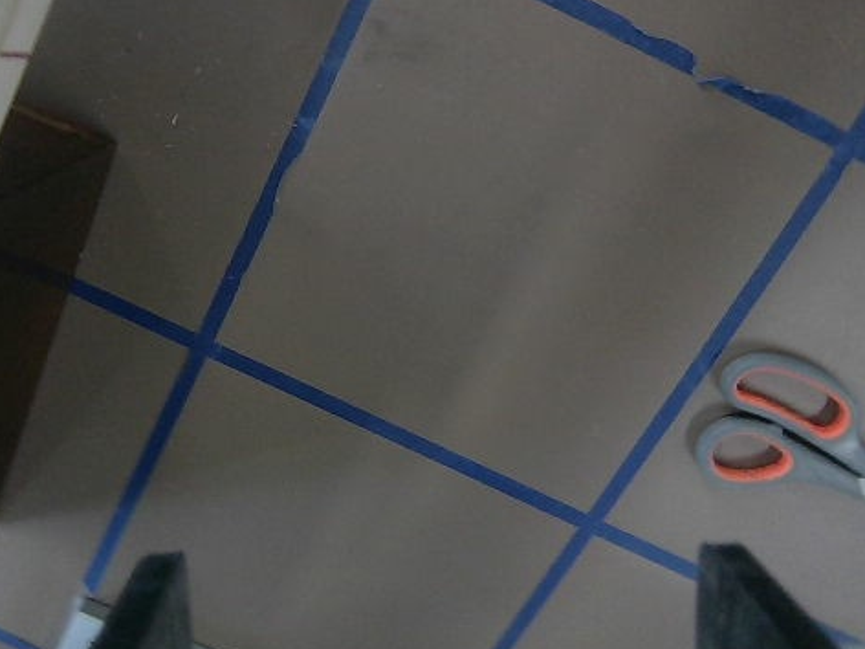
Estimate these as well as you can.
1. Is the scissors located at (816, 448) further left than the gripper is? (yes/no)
No.
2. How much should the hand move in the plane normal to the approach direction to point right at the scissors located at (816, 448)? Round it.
Shift 22 centimetres to the right and 7 centimetres down.
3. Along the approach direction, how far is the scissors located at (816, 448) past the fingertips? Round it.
Close to 28 centimetres.
